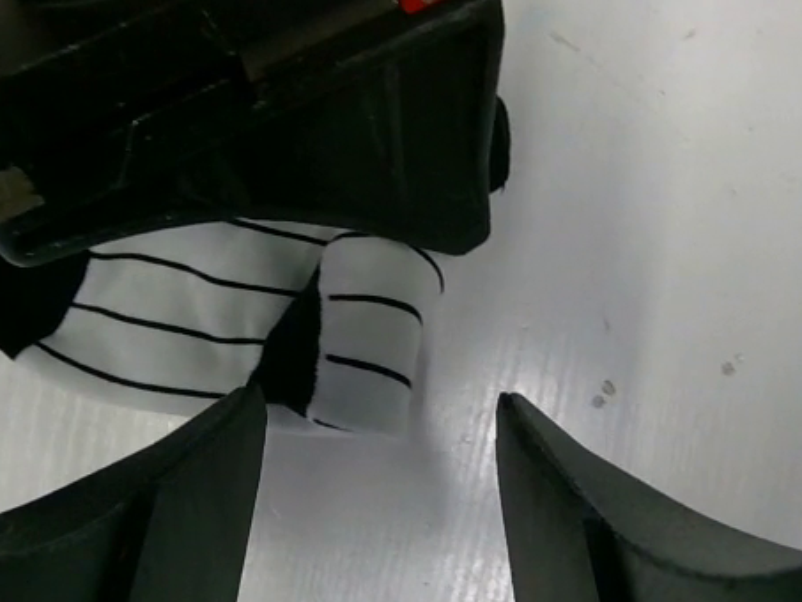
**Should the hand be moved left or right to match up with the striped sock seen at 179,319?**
left

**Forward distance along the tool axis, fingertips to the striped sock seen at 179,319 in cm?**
Something like 3.9 centimeters.

